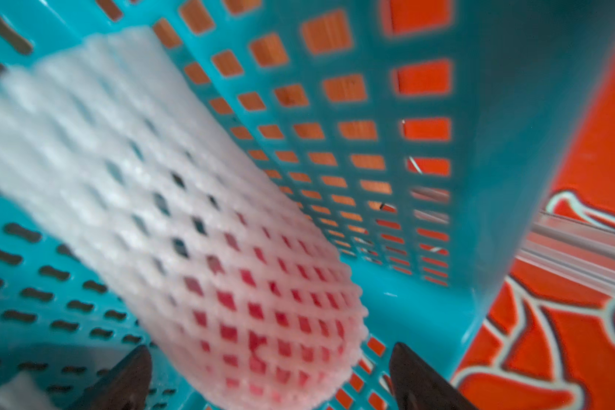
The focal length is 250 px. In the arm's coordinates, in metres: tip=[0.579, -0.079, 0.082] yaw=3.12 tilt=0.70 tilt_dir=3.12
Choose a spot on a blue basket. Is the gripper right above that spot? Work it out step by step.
Blue basket: at (22, 311)
Going straight down, the gripper lands at: (273, 357)
Error right in the picture ~ -0.068 m
Error up in the picture ~ 0.019 m
Picture right, in the arm's axes = (cos(yaw), sin(yaw)) = (cos(3.12), sin(3.12)) = (-1.000, 0.022)
Picture up, in the arm's axes = (-sin(yaw), cos(yaw)) = (-0.022, -1.000)
Move = error right * picture right + error up * picture up = -0.068 * (-1.000, 0.022) + 0.019 * (-0.022, -1.000) = (0.068, -0.020) m
New position = tip + move = (0.579, -0.079) + (0.068, -0.020) = (0.647, -0.099) m
Distance to move = sqrt(0.068**2 + (-0.020)**2) = 0.071 m
Lined up (within 0.02 m)? 0.071 >= 0.02, so no
